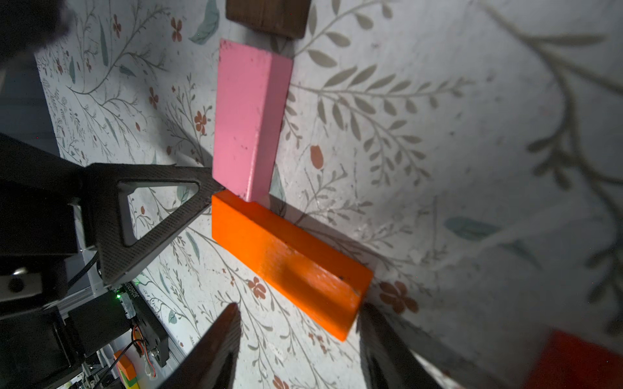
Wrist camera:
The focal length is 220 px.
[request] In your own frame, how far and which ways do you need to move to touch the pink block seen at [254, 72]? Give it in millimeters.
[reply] 19 mm left, 88 mm up, 31 mm forward.
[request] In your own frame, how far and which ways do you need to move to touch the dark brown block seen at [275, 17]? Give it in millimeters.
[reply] 9 mm left, 104 mm up, 27 mm forward.
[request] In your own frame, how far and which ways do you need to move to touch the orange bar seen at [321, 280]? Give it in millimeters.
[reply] 7 mm right, 18 mm up, 1 mm forward.
